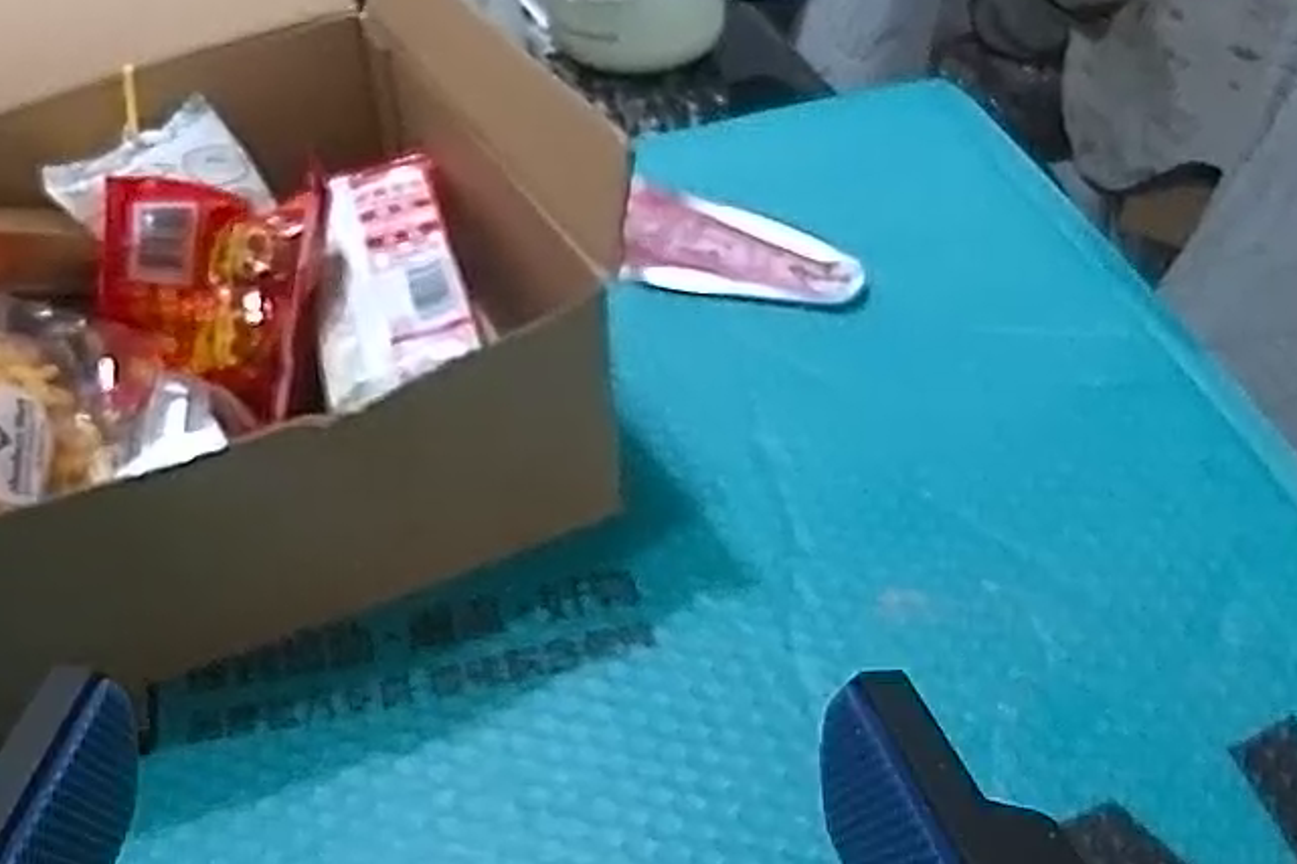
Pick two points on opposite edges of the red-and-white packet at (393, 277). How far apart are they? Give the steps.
Actual span ~ 4.7 cm
Endpoints: (322, 302), (454, 257)
Apparent span = sqrt((454 - 322)**2 + (302 - 257)**2) = 139 px
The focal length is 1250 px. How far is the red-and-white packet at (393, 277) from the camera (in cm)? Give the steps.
Distance from the camera = focal length * actual span / apparent span = 1250 * 4.7 / 139 = 42.3 cm
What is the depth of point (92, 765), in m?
0.106
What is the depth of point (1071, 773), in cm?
28.3
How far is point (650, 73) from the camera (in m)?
0.639
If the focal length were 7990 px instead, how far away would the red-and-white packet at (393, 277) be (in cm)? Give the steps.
Distance from the camera = focal length * actual span / apparent span = 7990 * 4.7 / 139 = 270.2 cm
